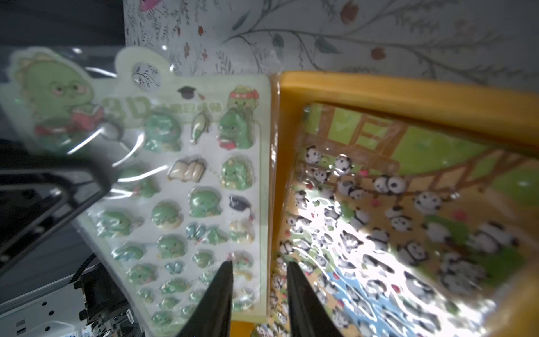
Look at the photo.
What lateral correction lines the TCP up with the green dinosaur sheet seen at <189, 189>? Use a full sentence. The off-center distance of the green dinosaur sheet seen at <189, 189> from the gripper centerline is 3.7 cm to the left.
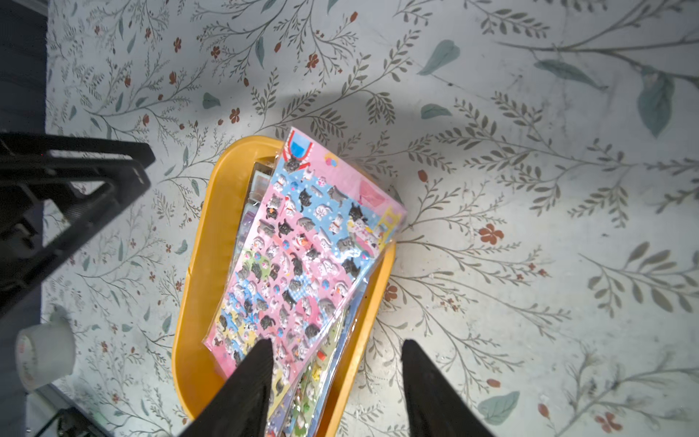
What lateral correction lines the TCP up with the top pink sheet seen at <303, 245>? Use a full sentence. The off-center distance of the top pink sheet seen at <303, 245> from the gripper centerline is 2.7 cm to the left.
